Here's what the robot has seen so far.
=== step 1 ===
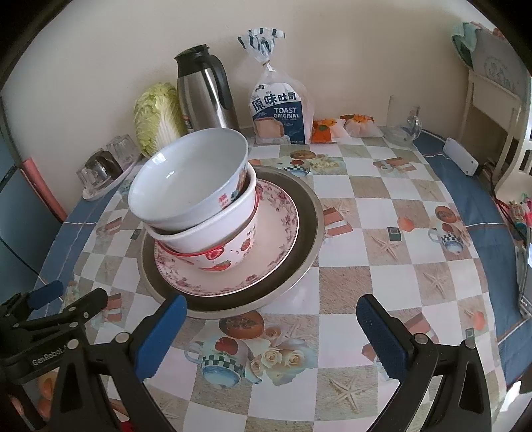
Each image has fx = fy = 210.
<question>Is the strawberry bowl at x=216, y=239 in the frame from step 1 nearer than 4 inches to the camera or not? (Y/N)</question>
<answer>N</answer>
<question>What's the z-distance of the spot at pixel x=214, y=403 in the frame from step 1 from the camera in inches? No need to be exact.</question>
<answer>6 inches</answer>
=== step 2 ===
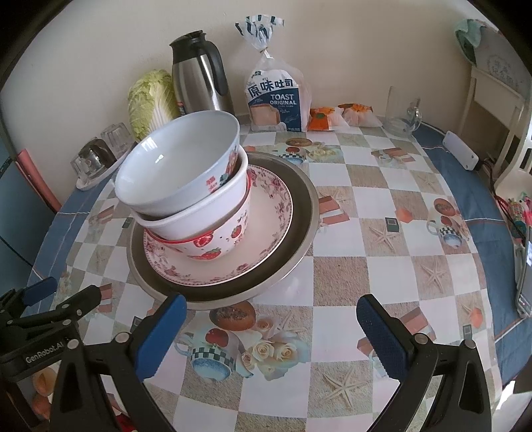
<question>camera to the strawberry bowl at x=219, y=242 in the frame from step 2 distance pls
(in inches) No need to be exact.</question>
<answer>7 inches</answer>
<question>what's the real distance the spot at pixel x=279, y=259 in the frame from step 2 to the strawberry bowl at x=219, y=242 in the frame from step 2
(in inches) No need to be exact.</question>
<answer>2 inches</answer>
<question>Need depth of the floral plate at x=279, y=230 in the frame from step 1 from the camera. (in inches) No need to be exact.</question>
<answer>10 inches</answer>
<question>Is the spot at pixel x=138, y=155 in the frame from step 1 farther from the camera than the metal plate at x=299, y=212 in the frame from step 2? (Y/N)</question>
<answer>Y</answer>
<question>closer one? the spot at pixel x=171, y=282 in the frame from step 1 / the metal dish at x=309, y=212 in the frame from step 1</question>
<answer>the spot at pixel x=171, y=282 in the frame from step 1</answer>
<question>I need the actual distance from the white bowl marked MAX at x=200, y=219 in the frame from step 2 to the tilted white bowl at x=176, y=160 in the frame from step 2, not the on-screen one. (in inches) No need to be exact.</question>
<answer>3 inches</answer>
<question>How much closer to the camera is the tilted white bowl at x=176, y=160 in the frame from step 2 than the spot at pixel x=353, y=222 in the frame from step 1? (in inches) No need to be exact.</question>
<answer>4 inches</answer>
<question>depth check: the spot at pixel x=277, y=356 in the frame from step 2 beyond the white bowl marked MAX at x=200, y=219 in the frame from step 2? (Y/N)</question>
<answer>Y</answer>
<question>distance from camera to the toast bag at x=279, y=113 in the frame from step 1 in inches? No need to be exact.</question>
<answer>15 inches</answer>
